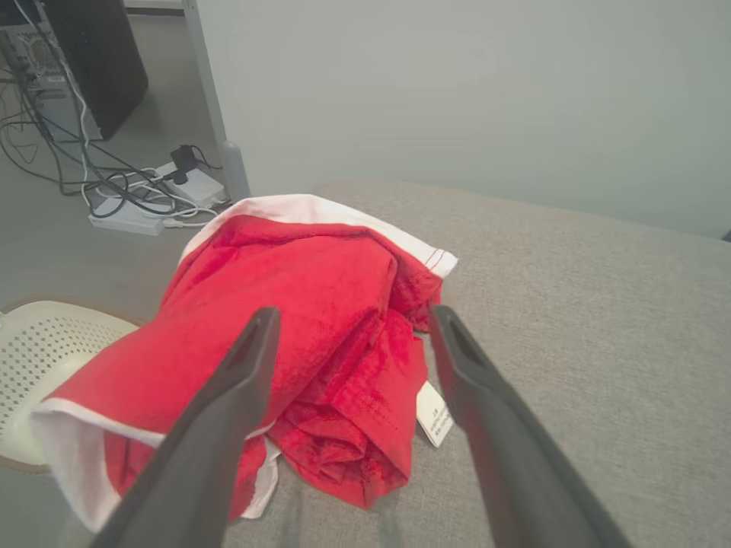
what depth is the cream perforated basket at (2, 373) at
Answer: 562 mm.
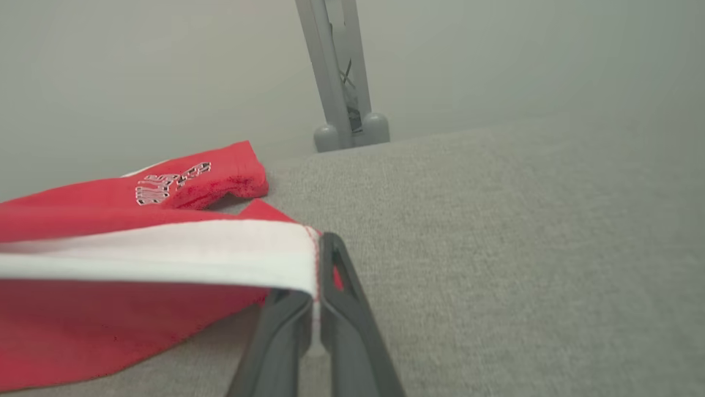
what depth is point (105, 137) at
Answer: 546 mm.
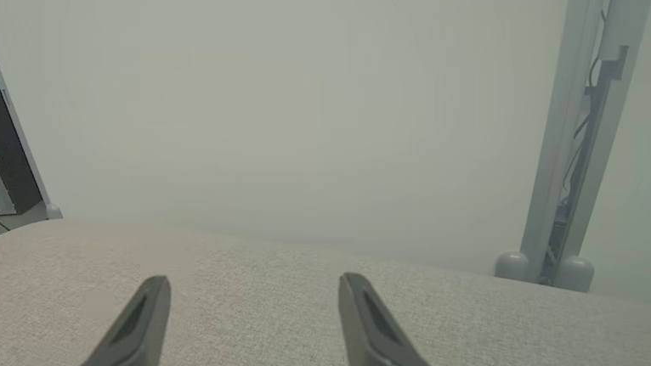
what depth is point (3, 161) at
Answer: 1389 mm.
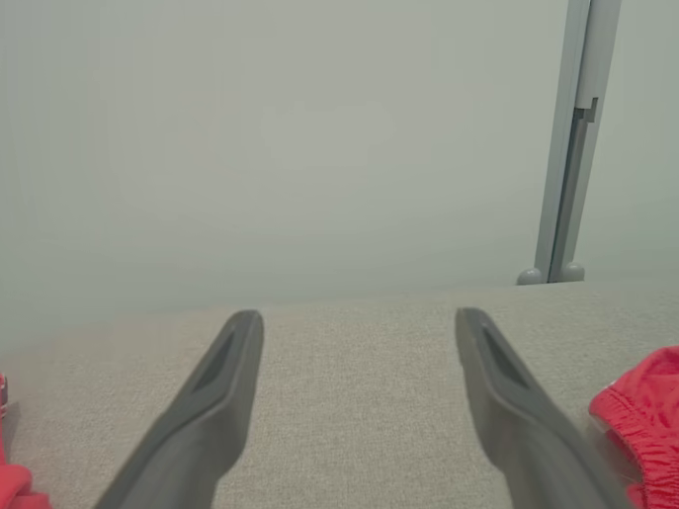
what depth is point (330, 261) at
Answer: 750 mm.
